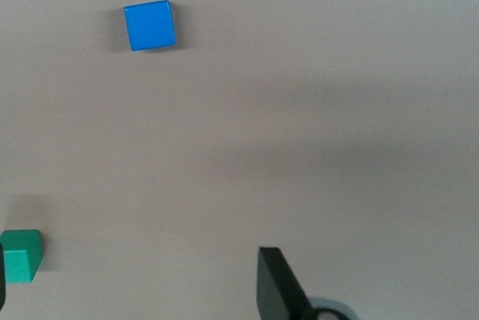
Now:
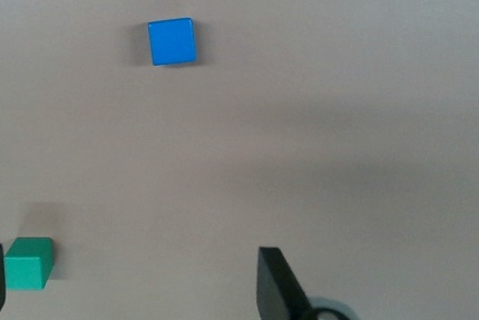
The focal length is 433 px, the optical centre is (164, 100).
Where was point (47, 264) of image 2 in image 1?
[35, 256]
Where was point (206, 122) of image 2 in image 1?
[190, 107]
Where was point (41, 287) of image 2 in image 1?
[30, 279]
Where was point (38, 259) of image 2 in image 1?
[25, 251]
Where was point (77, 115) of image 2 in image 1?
[58, 105]
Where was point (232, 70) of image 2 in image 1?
[214, 53]
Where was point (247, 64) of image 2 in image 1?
[230, 46]
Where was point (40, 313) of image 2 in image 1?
[32, 305]
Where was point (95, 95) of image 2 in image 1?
[75, 83]
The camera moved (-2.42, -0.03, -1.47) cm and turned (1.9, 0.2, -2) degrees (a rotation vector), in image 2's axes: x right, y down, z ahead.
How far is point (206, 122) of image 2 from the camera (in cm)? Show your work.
Match in image 1: (190, 107)
Lens distortion: small
With the camera's turn undone = (190, 107) rotated by (-1.9, -0.2, 2) degrees = (188, 122)
Parallax in x = 188 - 206 = -18 px
Pixels from centre = 188 - 164 = 24 px
Depth = (focal length * move right - pixels from centre * move ahead) / parallax = (433 * (-2.42) - 24 * (-1.47)) / (-18) = (-1047.86 - (-35.28)) / (-18) = -1012.58 / (-18) = 56.3 cm
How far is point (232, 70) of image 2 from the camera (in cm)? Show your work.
Match in image 1: (214, 53)
Lens distortion: small
With the camera's turn undone = (214, 53) rotated by (-1.9, -0.2, 2) degrees = (214, 69)
Parallax in x = 214 - 232 = -18 px
Pixels from centre = 214 - 164 = 50 px
Depth = (focal length * move right - pixels from centre * move ahead) / parallax = (433 * (-2.42) - 50 * (-1.47)) / (-18) = (-1047.86 - (-73.5)) / (-18) = -974.36 / (-18) = 54.1 cm
